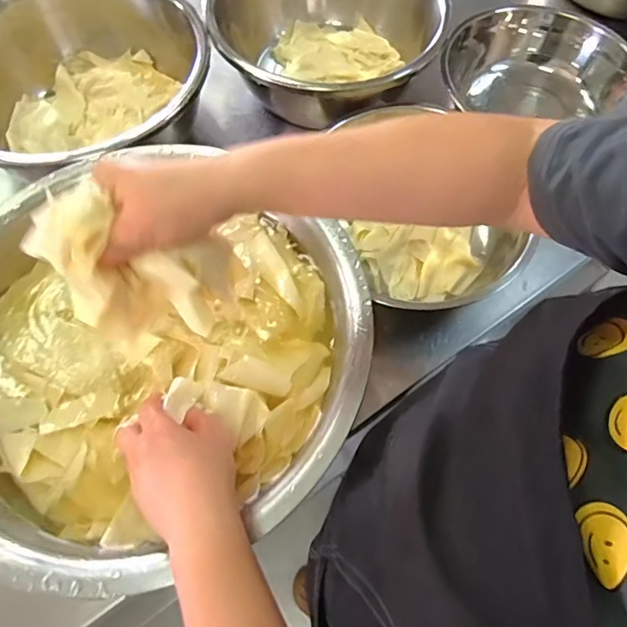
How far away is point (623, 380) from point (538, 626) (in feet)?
0.327

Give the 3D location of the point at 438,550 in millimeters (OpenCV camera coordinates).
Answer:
(58, 106, 248)

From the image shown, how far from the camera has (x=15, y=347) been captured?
19.56 inches

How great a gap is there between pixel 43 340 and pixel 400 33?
0.643 metres

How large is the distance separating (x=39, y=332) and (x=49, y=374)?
1.74 inches

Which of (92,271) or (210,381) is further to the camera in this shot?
(210,381)

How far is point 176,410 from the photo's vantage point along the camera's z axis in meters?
0.455

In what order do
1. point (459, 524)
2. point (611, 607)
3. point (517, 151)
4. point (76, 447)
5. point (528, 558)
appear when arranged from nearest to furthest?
1. point (611, 607)
2. point (528, 558)
3. point (459, 524)
4. point (517, 151)
5. point (76, 447)

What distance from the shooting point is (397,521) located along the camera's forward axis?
0.299m

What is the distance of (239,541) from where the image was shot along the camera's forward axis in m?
0.366

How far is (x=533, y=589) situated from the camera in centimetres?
20.2

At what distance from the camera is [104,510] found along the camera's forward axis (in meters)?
0.448

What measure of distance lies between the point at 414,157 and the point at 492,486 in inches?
7.67

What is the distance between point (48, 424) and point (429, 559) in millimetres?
351

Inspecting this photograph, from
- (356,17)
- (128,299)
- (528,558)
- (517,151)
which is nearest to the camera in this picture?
(528,558)

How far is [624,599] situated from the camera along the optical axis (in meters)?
0.181

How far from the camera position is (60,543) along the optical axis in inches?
16.67

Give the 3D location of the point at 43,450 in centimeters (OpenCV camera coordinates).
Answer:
(-21.9, 10.8, 46.0)

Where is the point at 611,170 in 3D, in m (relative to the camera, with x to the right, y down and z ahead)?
(0.159, -0.077, 0.259)

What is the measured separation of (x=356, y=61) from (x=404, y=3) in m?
0.129

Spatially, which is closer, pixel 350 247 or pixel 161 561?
pixel 161 561

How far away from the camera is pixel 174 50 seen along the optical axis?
687 millimetres

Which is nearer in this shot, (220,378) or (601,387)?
(601,387)
